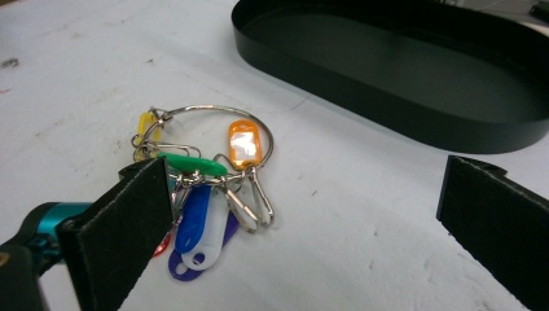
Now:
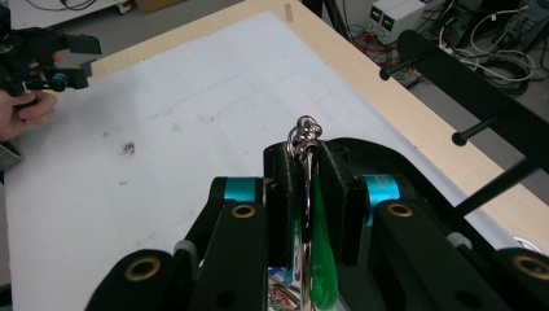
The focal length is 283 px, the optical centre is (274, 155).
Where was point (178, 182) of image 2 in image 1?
[89, 71]
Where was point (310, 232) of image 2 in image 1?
moved
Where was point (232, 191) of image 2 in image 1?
on the gripper
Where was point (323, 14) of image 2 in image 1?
hidden
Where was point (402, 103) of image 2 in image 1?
out of view
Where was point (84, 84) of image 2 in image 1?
out of view
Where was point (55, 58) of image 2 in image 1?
out of view
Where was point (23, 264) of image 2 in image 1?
out of view
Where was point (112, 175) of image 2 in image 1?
out of view
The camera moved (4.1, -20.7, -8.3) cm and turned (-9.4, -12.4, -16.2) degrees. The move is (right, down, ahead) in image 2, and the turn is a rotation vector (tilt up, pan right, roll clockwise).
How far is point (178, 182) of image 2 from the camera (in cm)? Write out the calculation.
Match in image 1: (89, 71)
Lens distortion: small
With the camera's turn undone = (89, 71) rotated by (9.4, 12.4, 16.2) degrees = (191, -11)
Disparity in y = -11 - 182 = -193 px
Pixels from centre = -11 - 155 = -166 px
Depth = (focal length * move down - pixels from centre * move ahead) / disparity = (283 * (-20.7) - (-166) * (-8.3)) / (-193) = (-5858.1 - 1377.8) / (-193) = -7235.9 / (-193) = 37.5 cm
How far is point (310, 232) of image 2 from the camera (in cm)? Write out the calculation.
Match in image 1: it moved, so can't triangulate
Depth by eye ≈ 9.7 cm
